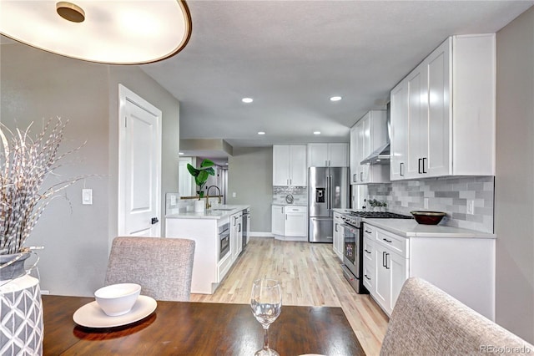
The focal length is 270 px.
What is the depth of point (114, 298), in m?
0.986
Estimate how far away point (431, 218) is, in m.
2.543
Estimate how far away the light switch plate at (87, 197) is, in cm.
210.0
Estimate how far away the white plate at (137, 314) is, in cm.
98.6
